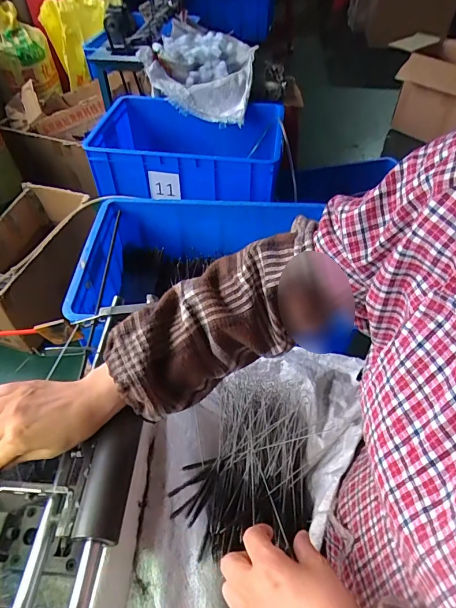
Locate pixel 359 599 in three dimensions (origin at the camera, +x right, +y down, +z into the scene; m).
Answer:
(0.122, 0.272, 0.369)

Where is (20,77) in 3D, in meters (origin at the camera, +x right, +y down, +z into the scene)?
(-0.918, -1.002, 1.772)

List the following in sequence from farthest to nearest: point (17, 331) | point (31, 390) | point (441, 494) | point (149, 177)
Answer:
1. point (149, 177)
2. point (17, 331)
3. point (31, 390)
4. point (441, 494)

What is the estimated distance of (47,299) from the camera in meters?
1.273

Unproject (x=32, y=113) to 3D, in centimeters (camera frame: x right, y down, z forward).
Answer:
(-83.5, -81.3, 171.2)

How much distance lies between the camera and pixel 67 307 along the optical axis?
0.794 m

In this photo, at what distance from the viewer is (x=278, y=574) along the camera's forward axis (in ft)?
1.053

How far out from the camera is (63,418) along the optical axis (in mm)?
407

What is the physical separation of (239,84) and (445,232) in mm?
1412

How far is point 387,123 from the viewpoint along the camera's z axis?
7.642ft

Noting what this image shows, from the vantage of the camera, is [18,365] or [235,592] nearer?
[235,592]

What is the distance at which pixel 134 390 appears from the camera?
0.401 metres

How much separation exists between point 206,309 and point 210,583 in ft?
0.972

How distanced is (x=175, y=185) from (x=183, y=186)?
0.032 m

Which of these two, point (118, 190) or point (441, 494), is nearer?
point (441, 494)

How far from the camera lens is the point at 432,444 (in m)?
0.262

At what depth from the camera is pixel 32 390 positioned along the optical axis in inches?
16.67

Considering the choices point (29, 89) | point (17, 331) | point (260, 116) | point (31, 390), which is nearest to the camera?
point (31, 390)

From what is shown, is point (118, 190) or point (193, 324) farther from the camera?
point (118, 190)

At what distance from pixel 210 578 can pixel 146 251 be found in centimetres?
81.8

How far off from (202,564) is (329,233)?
14.92 inches

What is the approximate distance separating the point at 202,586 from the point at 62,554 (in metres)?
0.154

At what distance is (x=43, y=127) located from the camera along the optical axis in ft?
5.717
